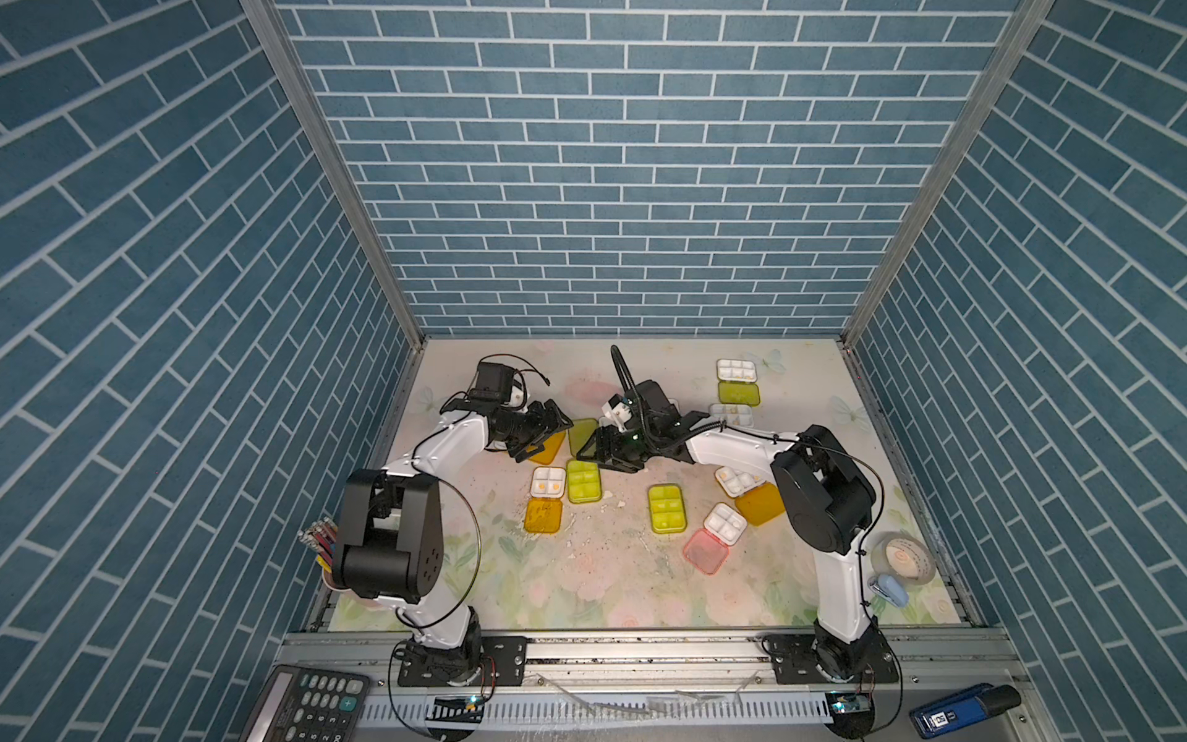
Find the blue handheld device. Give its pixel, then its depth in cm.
(968, 707), 68.4 cm
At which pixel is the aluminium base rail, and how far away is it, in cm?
(713, 683), 74.4 cm
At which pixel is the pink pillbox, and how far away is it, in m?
(725, 525), 0.898 m
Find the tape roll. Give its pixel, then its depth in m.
(903, 555), 0.872 m
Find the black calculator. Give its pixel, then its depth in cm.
(296, 702), 69.6 cm
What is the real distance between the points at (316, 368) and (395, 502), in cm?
49.7
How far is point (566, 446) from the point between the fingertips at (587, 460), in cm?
11.5
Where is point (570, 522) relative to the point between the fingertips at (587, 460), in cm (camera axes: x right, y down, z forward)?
-3.3, 12.2, -0.6
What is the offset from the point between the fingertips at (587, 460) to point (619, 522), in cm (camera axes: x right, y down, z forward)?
6.5, 12.4, -0.1
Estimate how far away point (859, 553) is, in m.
0.577
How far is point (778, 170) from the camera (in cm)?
91.9
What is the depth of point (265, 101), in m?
0.742
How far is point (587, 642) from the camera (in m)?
0.780
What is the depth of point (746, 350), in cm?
121.9
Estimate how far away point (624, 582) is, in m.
0.837
